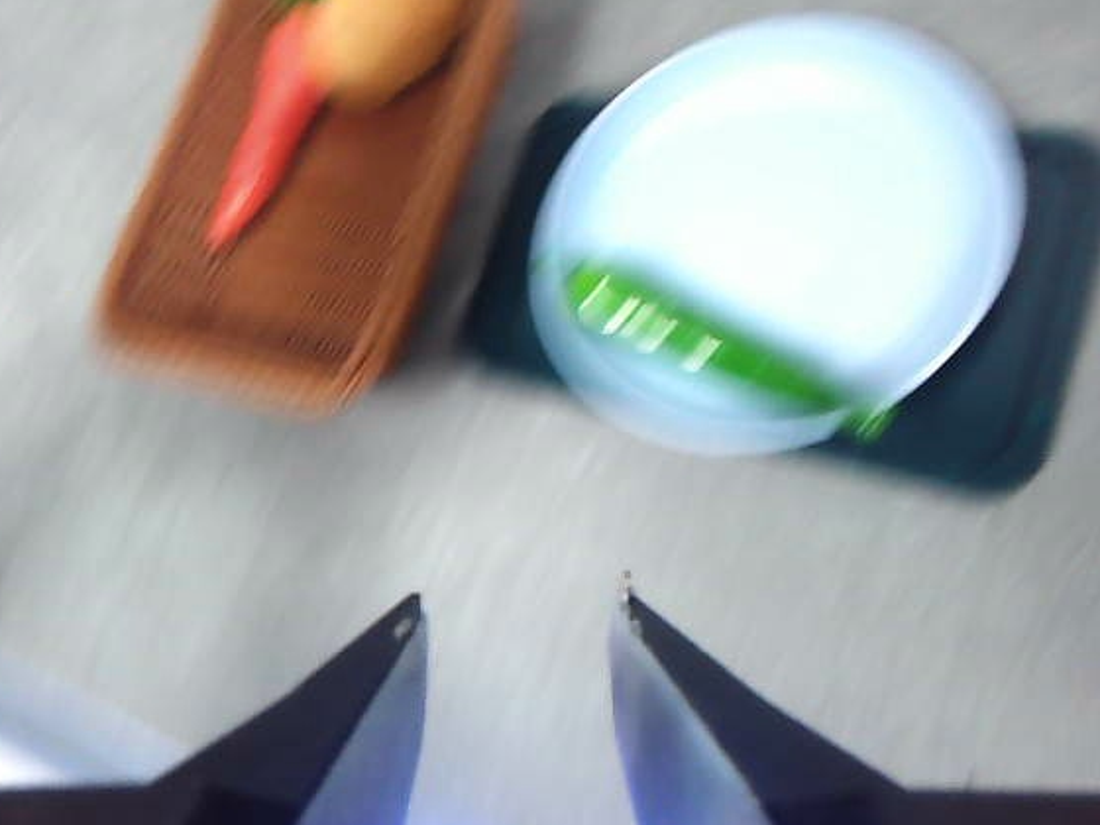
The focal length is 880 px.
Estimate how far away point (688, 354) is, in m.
0.383
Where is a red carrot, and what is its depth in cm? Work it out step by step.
Pixel: (264, 138)
Opposite edges: (247, 121), (301, 138)
Size in pixels = √((301 - 247)² + (138 - 121)²) = 57 px
Physical size ≈ 3.1 cm
Depth = focal length × physical size / size in pixels = 880 × 3.1 / 57 = 47.9 cm
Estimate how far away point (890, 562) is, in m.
0.353
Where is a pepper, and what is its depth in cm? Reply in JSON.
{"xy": [712, 342], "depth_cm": 37.9}
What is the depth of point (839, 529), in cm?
36.4
